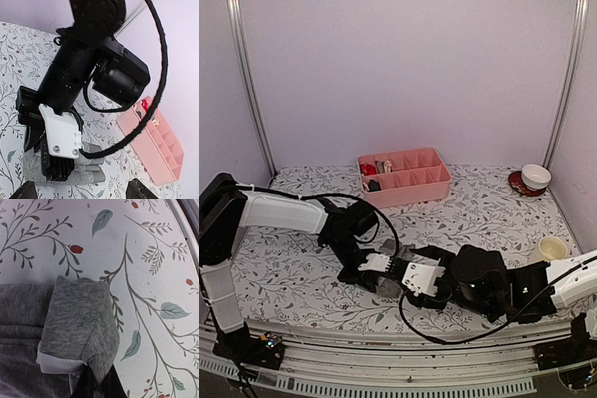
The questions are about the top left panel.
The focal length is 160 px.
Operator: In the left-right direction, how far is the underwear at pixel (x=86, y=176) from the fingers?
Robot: 1.2 centimetres to the right
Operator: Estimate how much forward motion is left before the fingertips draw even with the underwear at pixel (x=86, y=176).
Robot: 14.3 centimetres
